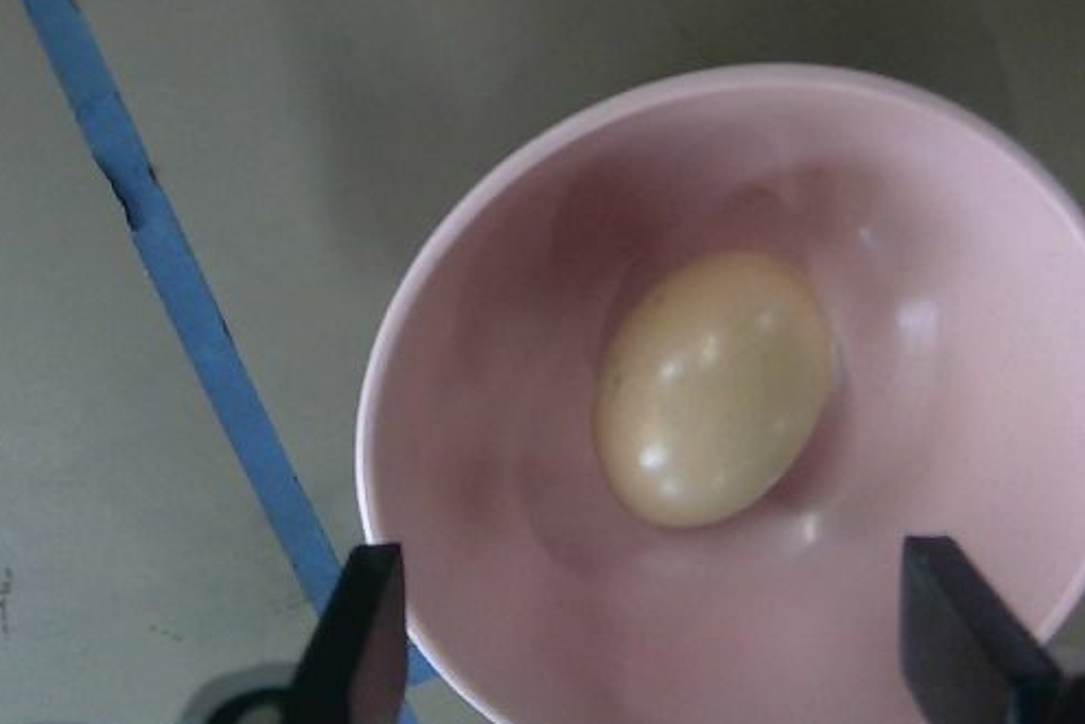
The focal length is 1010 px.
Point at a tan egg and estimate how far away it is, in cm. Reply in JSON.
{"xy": [720, 366], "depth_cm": 19.7}
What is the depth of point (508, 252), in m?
0.188
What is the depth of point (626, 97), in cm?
15.5
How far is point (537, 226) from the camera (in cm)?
19.0
